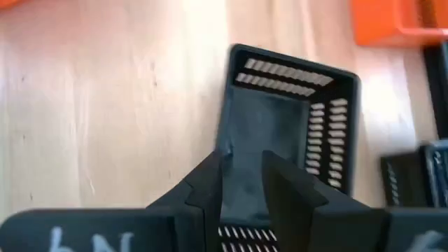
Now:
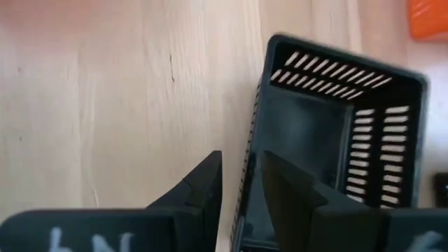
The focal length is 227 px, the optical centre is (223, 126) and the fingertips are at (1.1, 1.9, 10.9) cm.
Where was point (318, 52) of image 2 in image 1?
[271, 58]
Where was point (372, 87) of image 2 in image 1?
[322, 85]
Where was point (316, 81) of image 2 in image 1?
[275, 81]
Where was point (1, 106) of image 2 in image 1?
[7, 110]
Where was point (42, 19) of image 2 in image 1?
[41, 35]
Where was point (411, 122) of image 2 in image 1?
[349, 113]
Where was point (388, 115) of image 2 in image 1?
[333, 108]
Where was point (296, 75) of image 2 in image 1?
[257, 77]
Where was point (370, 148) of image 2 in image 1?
[321, 135]
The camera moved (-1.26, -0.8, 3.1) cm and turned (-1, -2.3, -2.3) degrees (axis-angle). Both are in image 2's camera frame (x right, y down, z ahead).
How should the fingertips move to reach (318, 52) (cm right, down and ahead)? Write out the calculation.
Match in image 1: (271, 58)
Lens distortion: small
Corrected for the turn = (271, 58) rotated by (1, 2.3, 2.3) degrees = (284, 55)
Shift in x = 284 - 318 = -34 px
Pixels from centre = 284 - 223 = 61 px
Depth = (focal length * move right - pixels from centre * move ahead) / shift = (227 * (-1.26) - 61 * 3.1) / (-34) = (-286.02 - 189.1) / (-34) = -475.12 / (-34) = 14.0 cm
Right of the camera = (x - centre x) * depth / focal length = (318 - 223) * 14.0 / 227 = 5.9 cm
Down from the camera = (y - centre y) * depth / focal length = (52 - 126) * 14.0 / 227 = -4.6 cm
From the fingertips = (right, down, depth) - fingertips = (5.9, -4.6, 14.0) - (1.1, 1.9, 10.9) = (4.8, -6.5, 3.1) cm
Would the fingertips close on that exact spot? no
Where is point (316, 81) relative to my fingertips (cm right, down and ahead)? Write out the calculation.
Match in image 1: (275, 81)
Lens distortion: small
Corrected for the turn = (275, 81) rotated by (1, 2.3, 2.3) degrees = (287, 79)
Shift in x = 287 - 316 = -29 px
Pixels from centre = 287 - 223 = 64 px
Depth = (focal length * move right - pixels from centre * move ahead) / shift = (227 * (-1.26) - 64 * 3.1) / (-29) = (-286.02 - 198.4) / (-29) = -484.42 / (-29) = 16.7 cm
Right of the camera = (x - centre x) * depth / focal length = (316 - 223) * 16.7 / 227 = 6.8 cm
Down from the camera = (y - centre y) * depth / focal length = (81 - 126) * 16.7 / 227 = -3.3 cm
From the fingertips = (right, down, depth) - fingertips = (6.8, -3.3, 16.7) - (1.1, 1.9, 10.9) = (5.7, -5.2, 5.8) cm
Would the fingertips close on that exact spot? no
